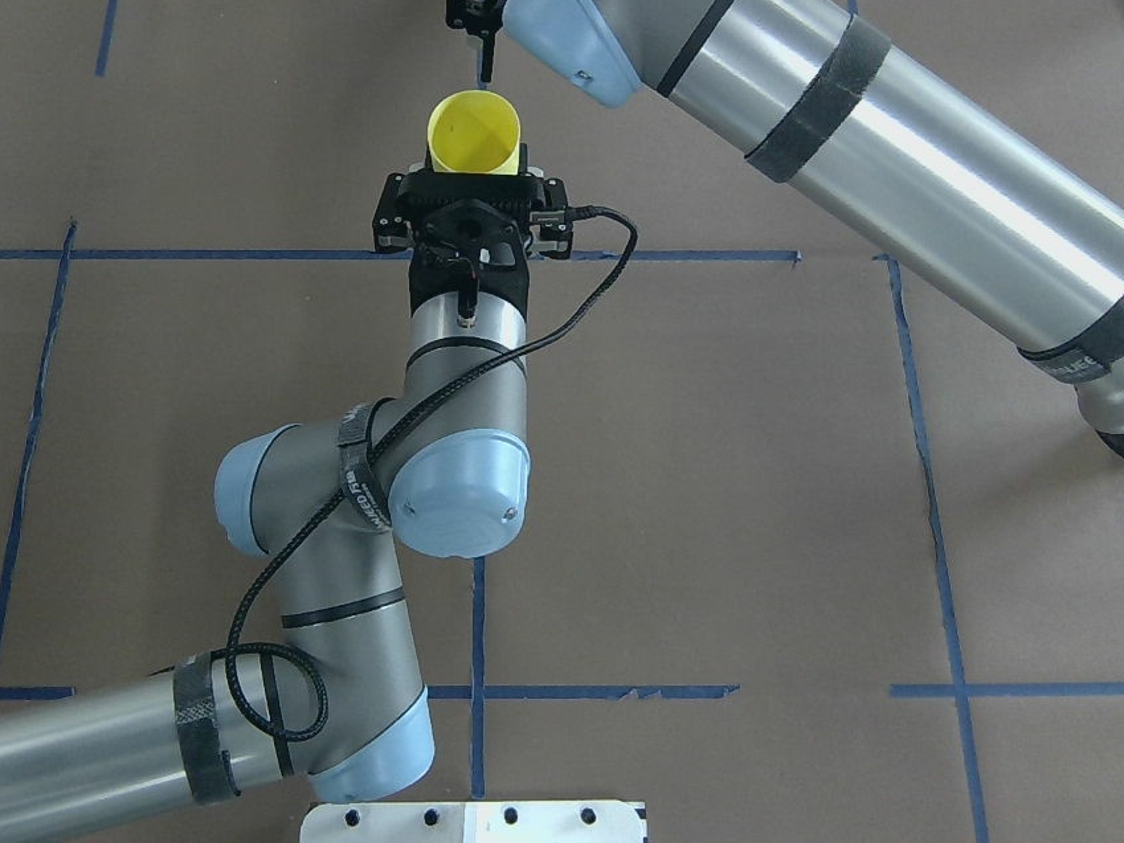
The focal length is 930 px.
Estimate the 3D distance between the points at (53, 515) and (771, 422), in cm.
64.0
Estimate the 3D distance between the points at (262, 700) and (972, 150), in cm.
45.4
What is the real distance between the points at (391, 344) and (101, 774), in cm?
45.3
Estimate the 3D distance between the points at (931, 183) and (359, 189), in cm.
62.6
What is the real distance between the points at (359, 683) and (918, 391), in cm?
58.7
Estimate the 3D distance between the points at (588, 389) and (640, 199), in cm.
21.0
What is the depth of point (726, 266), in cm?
89.6
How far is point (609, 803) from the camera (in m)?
0.715
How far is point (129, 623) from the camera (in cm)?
76.9
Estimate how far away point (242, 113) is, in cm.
95.0
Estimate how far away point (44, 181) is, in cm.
92.8
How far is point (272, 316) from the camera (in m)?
0.874
